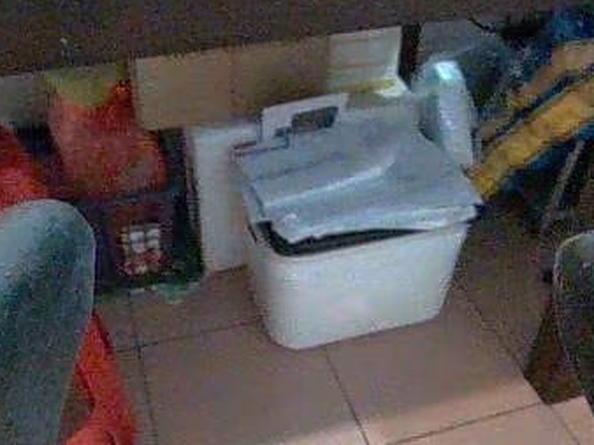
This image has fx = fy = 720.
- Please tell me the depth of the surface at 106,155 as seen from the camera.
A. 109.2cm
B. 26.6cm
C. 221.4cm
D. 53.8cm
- A
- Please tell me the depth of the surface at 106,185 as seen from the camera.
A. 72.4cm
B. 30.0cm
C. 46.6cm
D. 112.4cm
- D
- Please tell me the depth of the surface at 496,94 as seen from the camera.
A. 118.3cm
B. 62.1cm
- A
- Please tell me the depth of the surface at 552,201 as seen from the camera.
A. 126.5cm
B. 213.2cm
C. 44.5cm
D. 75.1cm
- A
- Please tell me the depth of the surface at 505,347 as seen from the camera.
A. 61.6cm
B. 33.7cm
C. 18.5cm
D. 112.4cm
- D
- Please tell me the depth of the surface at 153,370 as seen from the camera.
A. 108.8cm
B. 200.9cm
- A
